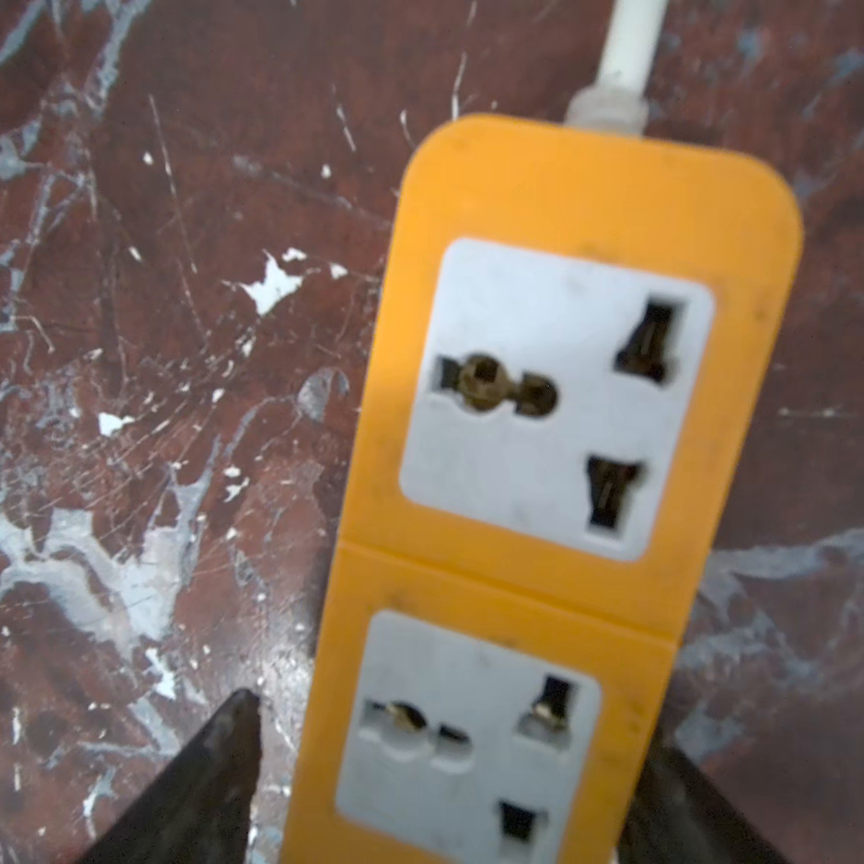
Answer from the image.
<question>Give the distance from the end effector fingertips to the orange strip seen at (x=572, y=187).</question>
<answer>approx. 8.8 cm</answer>
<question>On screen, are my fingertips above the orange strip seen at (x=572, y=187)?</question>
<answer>no</answer>
